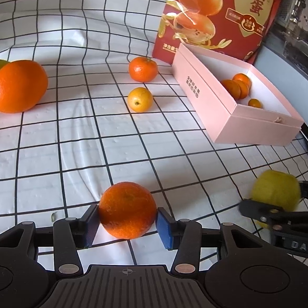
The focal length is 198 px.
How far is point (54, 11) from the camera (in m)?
0.277
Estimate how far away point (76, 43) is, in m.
0.299
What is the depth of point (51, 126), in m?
0.222
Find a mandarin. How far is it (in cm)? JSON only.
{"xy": [142, 69], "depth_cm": 28.6}
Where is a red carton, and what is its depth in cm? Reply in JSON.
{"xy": [218, 16], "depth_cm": 27.3}
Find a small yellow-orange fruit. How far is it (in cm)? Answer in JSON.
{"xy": [140, 99], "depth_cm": 23.9}
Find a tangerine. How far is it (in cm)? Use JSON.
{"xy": [127, 208], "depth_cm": 12.9}
